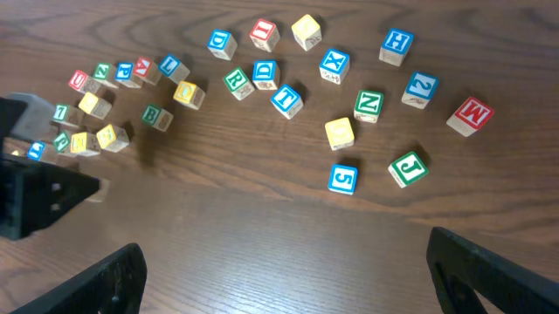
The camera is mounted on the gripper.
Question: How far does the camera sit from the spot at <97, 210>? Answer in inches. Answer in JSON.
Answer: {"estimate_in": 17.7}

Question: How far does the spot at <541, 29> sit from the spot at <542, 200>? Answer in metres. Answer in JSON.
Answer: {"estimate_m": 0.211}

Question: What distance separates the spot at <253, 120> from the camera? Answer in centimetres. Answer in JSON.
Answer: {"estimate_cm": 41.5}

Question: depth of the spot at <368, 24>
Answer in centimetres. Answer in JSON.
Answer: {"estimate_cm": 40.4}

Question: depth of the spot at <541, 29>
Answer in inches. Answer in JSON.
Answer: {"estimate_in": 13.7}

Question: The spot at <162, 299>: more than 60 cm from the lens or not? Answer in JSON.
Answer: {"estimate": false}

